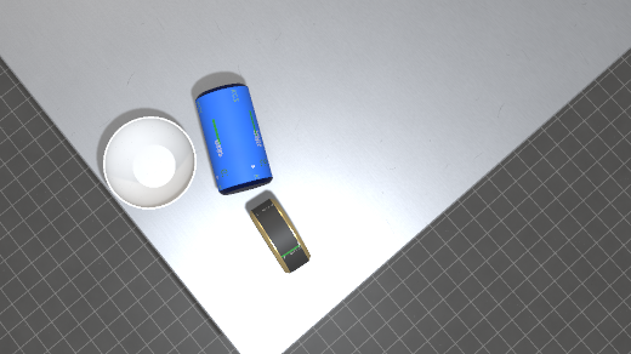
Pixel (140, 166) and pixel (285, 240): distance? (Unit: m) 0.213 m.
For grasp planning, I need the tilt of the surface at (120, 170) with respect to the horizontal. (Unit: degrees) 51°.
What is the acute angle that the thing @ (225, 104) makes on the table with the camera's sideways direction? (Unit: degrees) 74°.
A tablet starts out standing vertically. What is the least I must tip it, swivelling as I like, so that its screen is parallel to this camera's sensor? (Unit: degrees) 83°.
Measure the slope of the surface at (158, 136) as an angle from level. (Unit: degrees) 48°.
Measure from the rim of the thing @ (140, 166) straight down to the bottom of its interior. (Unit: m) 0.041 m.
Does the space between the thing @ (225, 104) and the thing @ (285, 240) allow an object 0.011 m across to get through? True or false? True.
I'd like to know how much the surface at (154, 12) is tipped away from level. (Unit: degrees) 0°.
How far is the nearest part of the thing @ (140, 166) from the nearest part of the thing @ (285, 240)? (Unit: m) 0.076 m.
